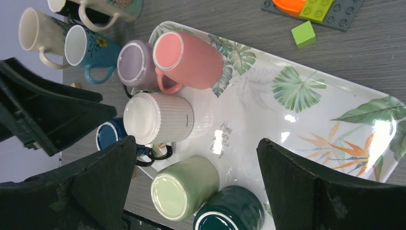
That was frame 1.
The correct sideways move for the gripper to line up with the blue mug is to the left.
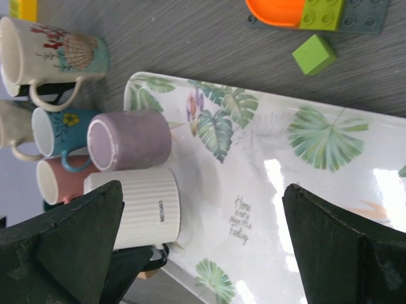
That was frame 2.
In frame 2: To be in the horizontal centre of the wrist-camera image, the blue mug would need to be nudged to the right.
